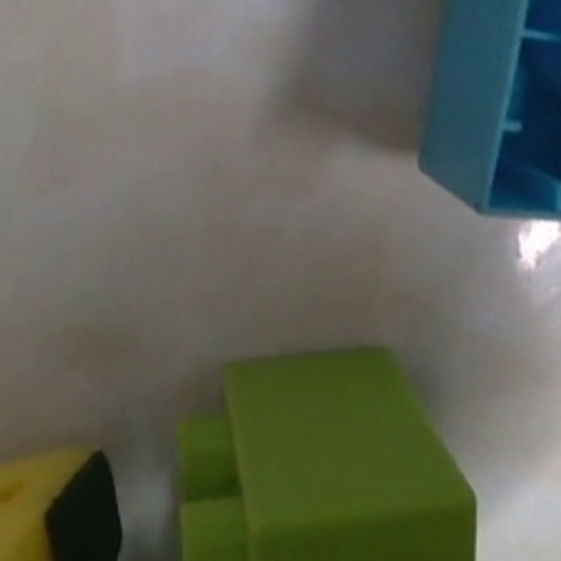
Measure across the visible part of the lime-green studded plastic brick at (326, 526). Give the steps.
Real span ≈ 2.6 cm
Edges: (181, 526), (475, 526)
Apparent span = 475 - 181 = 294 px
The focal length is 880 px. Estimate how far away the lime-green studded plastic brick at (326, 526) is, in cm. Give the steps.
Distance = focal length * real span / apparent span = 880 * 2.6 / 294 = 7.8 cm
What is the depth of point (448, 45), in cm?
9.1
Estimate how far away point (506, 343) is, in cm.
10.6
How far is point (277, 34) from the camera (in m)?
0.093
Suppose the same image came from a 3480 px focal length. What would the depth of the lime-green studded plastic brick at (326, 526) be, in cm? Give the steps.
Distance = focal length * real span / apparent span = 3480 * 2.6 / 294 = 30.8 cm
